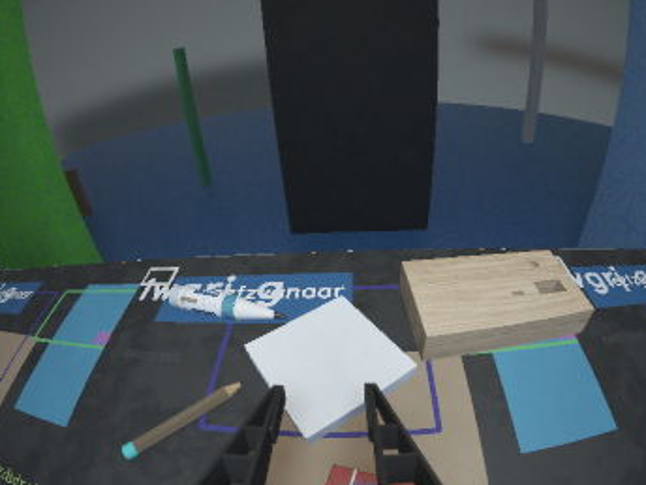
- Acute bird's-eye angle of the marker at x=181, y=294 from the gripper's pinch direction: 15 degrees
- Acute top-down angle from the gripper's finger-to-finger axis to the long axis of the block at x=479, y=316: 3 degrees
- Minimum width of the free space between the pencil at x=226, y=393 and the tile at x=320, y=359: 1 cm
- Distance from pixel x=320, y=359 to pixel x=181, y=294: 12 cm
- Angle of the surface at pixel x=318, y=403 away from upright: 90 degrees
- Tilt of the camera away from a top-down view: 56 degrees
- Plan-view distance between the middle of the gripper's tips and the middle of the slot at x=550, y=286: 18 cm
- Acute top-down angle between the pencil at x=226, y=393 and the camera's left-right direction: 38 degrees
